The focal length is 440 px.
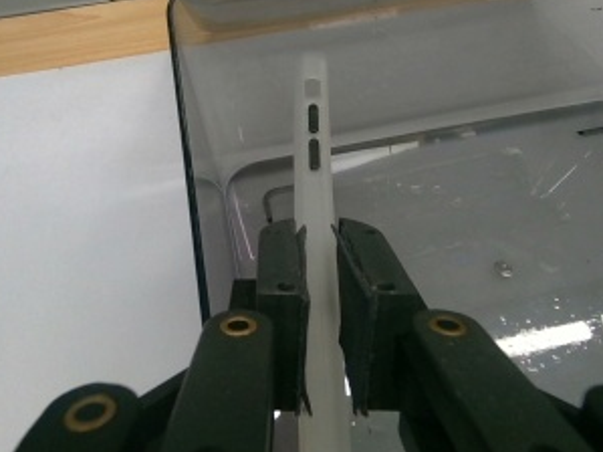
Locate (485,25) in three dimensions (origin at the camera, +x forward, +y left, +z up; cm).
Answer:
(27.8, -11.2, 12.4)

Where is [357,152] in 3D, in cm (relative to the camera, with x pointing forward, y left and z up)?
(22.5, -2.8, 3.7)

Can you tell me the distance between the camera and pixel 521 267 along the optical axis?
194 mm

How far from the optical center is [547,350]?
0.577 feet

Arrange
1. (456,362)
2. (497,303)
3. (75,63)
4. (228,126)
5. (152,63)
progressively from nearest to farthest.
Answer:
(456,362) < (497,303) < (228,126) < (152,63) < (75,63)

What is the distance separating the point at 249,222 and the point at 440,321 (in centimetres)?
13.8

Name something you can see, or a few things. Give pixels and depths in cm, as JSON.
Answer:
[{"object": "thin white phone case", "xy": [313, 180], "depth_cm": 10.7}]

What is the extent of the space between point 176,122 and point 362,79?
0.351 ft

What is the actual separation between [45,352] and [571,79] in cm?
30.0

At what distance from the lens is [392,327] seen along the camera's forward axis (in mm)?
77

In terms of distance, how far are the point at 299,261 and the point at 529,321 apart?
133 millimetres

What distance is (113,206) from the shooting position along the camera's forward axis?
8.16 inches

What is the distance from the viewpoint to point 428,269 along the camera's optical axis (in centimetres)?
19.3

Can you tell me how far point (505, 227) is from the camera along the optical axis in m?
0.204

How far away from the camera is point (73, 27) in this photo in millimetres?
309

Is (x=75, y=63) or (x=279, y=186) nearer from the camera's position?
(x=279, y=186)

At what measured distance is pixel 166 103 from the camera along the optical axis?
243 millimetres
